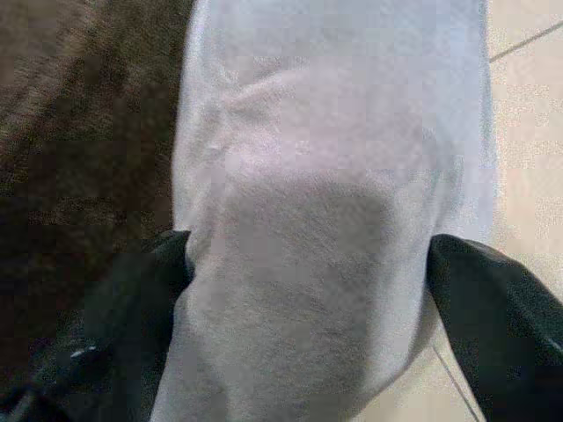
In this picture, how far from the camera is the spot located at (334, 175)? No need to be exact.
=> The distance between the camera and the spot located at (334, 175) comes out to 7 cm.
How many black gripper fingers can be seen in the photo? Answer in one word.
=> Two
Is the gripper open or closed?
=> The gripper is open.
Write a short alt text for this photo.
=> Soft grey fabric lies near a robot gripper, with dark brown material on the left and pale tiles on the right.
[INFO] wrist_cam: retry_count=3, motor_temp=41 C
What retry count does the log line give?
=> 3 retries
